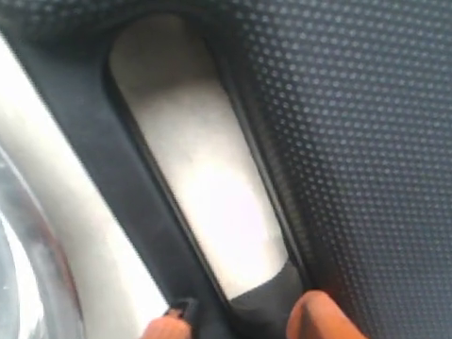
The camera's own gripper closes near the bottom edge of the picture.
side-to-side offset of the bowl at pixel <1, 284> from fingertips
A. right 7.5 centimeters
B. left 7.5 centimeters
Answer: B.
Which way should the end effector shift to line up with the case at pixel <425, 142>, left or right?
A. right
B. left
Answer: A.
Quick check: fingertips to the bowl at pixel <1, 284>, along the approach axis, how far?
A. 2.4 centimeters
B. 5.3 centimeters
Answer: A.
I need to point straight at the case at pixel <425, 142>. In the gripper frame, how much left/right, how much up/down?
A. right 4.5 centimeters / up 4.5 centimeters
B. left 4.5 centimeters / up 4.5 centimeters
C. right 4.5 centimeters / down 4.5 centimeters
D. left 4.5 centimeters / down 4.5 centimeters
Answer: A.
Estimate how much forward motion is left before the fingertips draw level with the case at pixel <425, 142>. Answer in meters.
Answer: 0.017 meters
